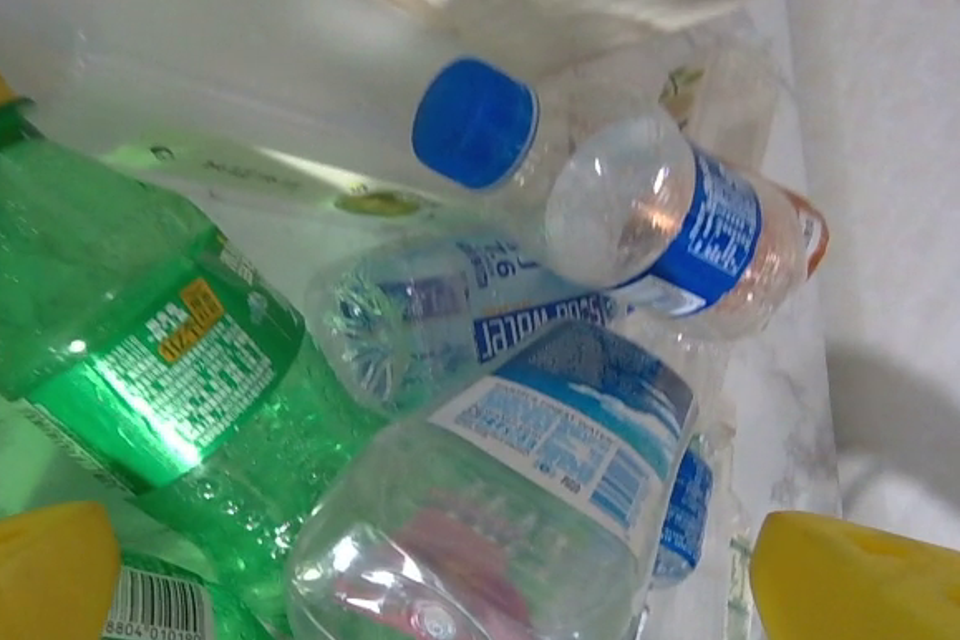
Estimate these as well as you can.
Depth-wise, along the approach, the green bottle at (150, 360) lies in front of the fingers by 0.040 meters.
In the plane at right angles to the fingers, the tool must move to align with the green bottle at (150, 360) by 0.056 meters to the left and 0.006 meters up.
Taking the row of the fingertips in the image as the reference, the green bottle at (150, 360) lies above it.
